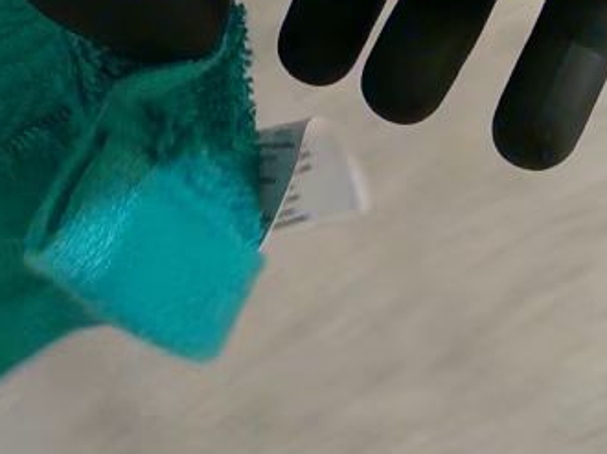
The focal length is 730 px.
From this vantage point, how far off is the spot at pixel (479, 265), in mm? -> 517 mm
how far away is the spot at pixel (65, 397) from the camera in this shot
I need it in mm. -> 529 mm
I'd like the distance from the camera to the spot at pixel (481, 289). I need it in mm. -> 519 mm
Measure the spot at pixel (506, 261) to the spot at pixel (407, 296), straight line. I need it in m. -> 0.075 m
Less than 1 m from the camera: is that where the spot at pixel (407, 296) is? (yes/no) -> yes
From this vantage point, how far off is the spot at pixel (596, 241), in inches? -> 20.2 in
